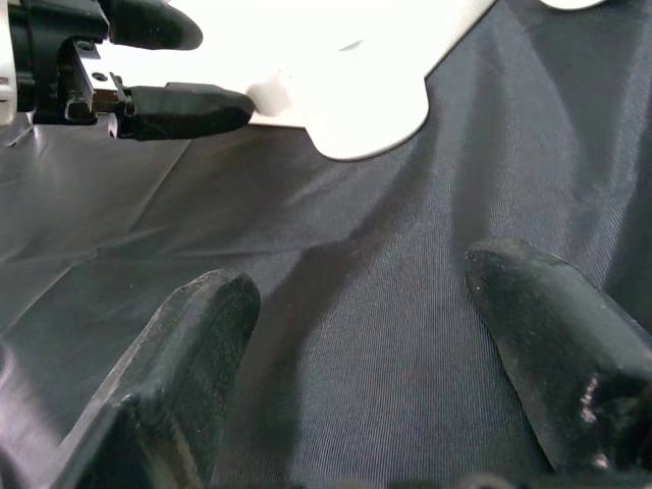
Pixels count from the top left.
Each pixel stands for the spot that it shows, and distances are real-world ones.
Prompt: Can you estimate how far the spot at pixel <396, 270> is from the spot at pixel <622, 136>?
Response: 8.3 centimetres.

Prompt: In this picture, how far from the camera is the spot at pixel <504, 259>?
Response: 8.5 centimetres.

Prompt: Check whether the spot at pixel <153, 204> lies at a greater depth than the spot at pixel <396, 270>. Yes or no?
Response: Yes.

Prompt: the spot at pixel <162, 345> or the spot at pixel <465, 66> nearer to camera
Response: The spot at pixel <162, 345>.

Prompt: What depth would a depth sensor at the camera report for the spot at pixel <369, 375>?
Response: 10.6 centimetres.

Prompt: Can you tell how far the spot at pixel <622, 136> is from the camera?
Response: 12.9 centimetres.

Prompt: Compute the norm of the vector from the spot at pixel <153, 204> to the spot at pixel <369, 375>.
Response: 18.7 centimetres.

